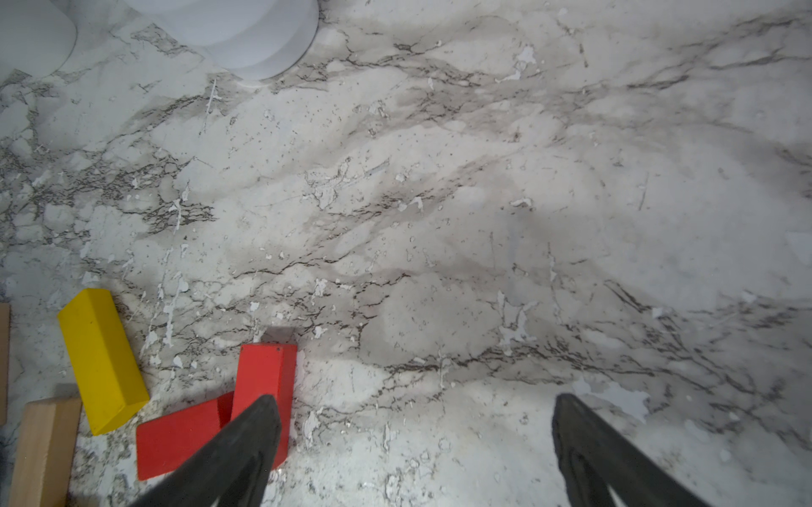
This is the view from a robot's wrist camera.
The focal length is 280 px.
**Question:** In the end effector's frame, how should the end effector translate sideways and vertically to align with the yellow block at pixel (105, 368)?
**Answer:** left 19.9 centimetres / down 5.9 centimetres

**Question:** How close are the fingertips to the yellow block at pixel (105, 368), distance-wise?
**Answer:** approx 21.9 centimetres

